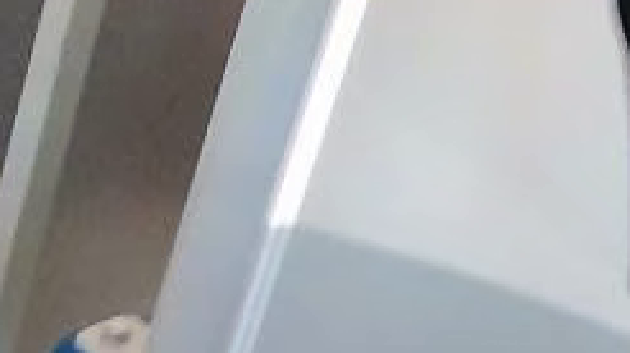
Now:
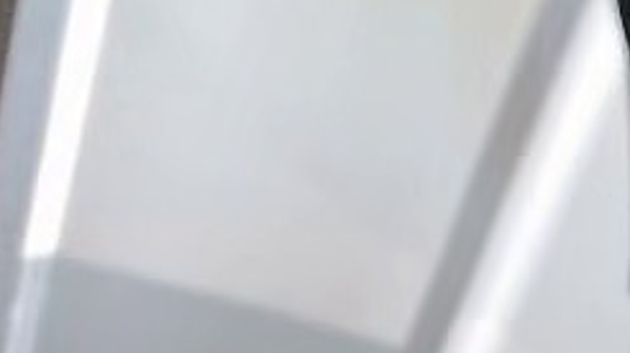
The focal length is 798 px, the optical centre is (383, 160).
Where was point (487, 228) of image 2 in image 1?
out of view
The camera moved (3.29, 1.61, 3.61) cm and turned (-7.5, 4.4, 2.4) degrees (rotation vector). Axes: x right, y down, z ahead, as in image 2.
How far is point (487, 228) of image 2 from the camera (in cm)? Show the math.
Same point in image 1: out of view, so can't triangulate
Estimated depth: about 20.2 cm
